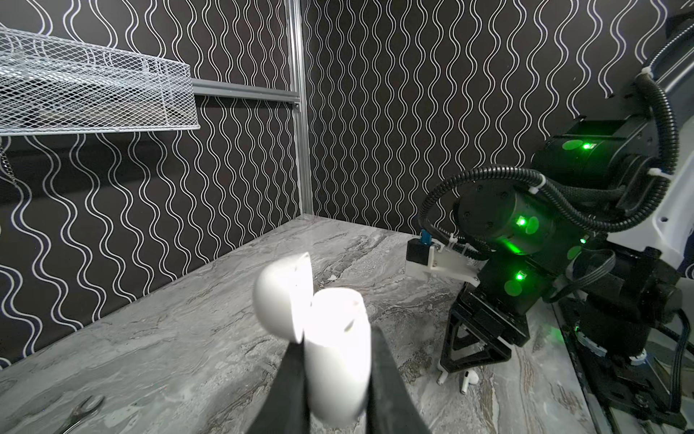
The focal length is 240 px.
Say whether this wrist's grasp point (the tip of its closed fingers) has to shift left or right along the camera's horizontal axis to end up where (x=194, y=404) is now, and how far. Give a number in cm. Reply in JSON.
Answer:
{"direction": "left", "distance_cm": 18.0}

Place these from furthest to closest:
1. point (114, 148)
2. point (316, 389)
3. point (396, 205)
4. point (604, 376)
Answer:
point (396, 205)
point (114, 148)
point (604, 376)
point (316, 389)

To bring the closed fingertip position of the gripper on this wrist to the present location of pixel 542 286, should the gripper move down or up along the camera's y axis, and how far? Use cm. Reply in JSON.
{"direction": "down", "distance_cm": 2.8}

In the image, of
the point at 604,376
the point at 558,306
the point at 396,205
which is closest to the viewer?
the point at 604,376

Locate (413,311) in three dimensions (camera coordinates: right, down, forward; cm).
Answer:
(13.1, 18.2, 43.6)

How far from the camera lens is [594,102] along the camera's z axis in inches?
19.43

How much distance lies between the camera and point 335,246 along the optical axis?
67.1cm

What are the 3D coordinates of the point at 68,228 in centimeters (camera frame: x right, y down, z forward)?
(-47.7, 4.3, 42.3)

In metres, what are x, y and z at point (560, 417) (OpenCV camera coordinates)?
(0.249, 0.228, 0.276)

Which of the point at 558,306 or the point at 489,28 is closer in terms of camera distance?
the point at 558,306

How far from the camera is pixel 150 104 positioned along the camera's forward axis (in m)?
0.387

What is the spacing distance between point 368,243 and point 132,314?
0.524 metres

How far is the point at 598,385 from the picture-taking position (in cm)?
29.8

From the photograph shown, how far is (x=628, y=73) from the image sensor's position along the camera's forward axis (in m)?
0.462

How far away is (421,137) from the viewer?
68.8cm

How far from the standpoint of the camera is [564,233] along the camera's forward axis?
0.736ft

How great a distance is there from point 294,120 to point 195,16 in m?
0.380

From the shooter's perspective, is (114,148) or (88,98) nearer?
(88,98)

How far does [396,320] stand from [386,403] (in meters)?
0.390

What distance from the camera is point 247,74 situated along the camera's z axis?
27.49 inches

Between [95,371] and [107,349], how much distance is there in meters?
0.038

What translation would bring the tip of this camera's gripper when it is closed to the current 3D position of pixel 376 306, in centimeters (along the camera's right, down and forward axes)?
(6.6, 12.8, 35.5)

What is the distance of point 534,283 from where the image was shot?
244 mm

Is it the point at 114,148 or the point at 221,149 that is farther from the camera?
the point at 221,149

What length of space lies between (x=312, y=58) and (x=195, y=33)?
359 mm

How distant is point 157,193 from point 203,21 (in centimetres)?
39.8

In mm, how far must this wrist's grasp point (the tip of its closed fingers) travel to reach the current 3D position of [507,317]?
232
